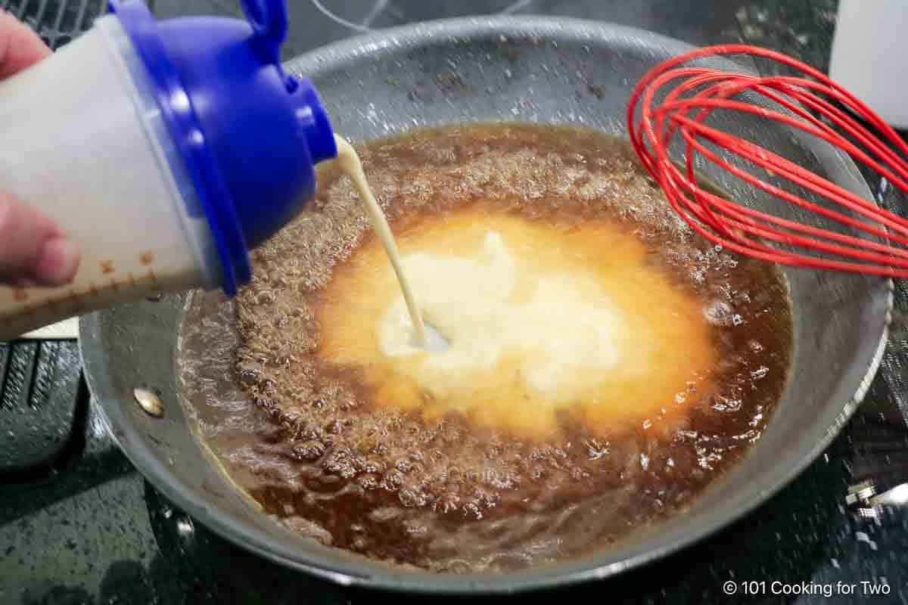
camera range to the pan rim: 43 cm.
lens-to-pouring liquid distance: 51 cm.
excess range of point (376,362) relative to point (256,227): 12 cm.
camera distance point (743,311) minus point (90,69): 15 cm.
distance the pouring liquid located at (383,236) to the pan rim located at (467,582): 15 cm.
estimated 3D distance, point (256,227) to point (376,362): 14 cm.
